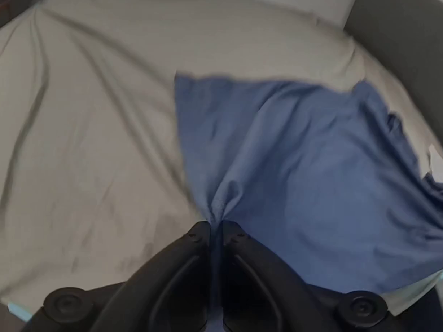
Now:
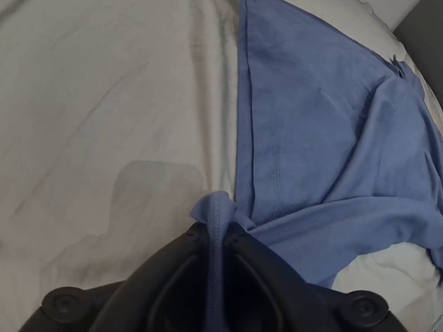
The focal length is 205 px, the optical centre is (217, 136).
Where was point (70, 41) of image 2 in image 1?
[85, 149]
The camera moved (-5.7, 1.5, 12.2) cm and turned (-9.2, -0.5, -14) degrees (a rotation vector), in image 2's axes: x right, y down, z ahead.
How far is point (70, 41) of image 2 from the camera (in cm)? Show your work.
Same point in image 1: (85, 149)
Lens distortion: too large to triangulate
Depth ≈ 14.0 cm
